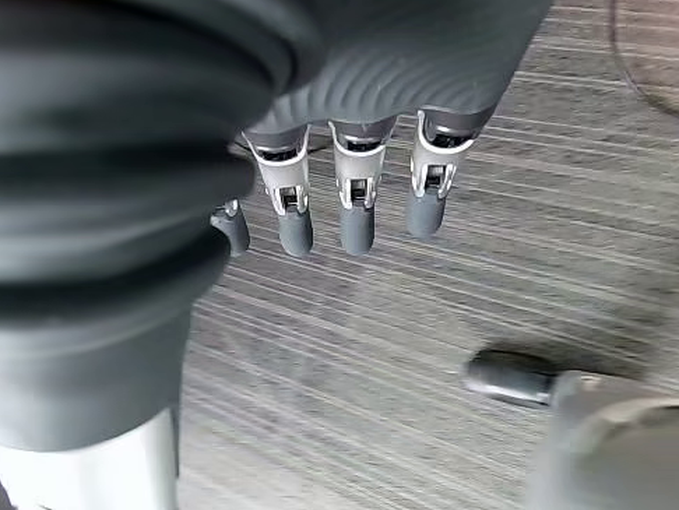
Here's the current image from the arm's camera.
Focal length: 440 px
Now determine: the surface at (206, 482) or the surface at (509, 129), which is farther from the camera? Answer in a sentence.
The surface at (206, 482) sits farther back.
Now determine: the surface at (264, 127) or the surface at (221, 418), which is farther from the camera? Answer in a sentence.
The surface at (221, 418) sits farther back.
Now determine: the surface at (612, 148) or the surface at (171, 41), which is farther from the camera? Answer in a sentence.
The surface at (612, 148) sits farther back.
